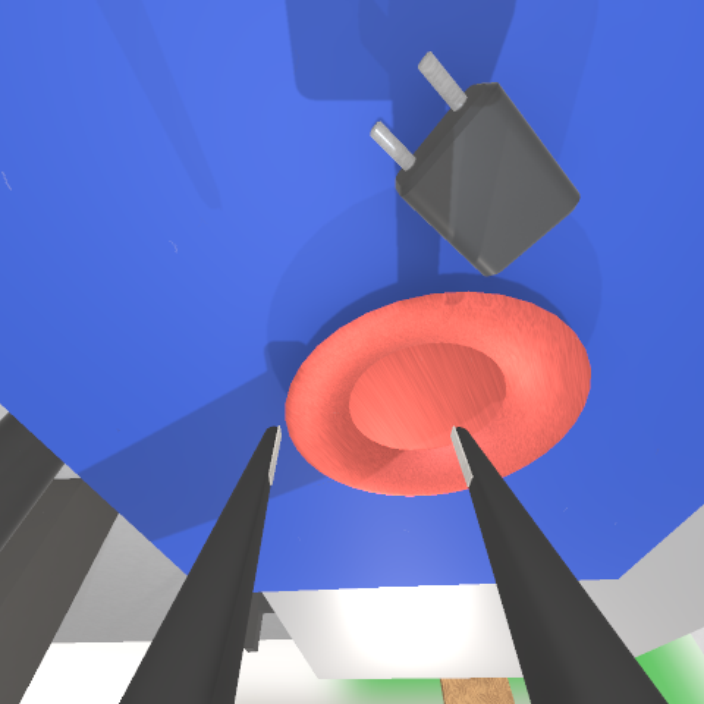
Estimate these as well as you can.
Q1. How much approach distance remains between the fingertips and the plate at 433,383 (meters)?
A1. 0.03 m.

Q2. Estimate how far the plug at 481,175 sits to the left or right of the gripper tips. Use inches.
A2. Right 1 in.

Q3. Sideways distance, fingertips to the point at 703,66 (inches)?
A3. Right 4 in.

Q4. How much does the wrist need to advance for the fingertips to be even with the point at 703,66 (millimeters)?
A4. 32 mm.

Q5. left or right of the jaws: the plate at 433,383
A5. Right.

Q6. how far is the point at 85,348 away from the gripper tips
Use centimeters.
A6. 14 cm.

